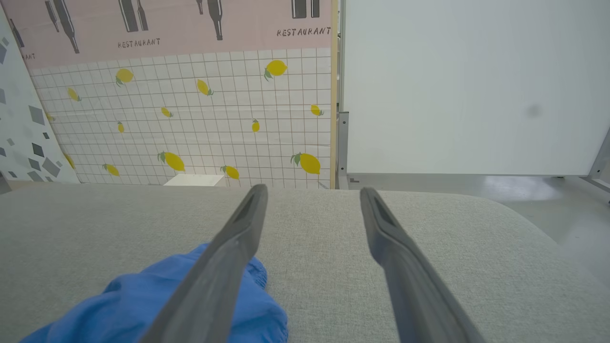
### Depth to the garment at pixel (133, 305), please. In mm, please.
149mm

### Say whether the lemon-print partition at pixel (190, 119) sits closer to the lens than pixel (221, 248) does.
No

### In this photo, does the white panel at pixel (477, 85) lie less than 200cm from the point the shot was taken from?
Yes

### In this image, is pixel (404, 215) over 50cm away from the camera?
No

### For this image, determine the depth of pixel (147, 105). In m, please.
0.916m

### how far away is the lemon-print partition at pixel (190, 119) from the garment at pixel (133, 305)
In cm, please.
89.0cm

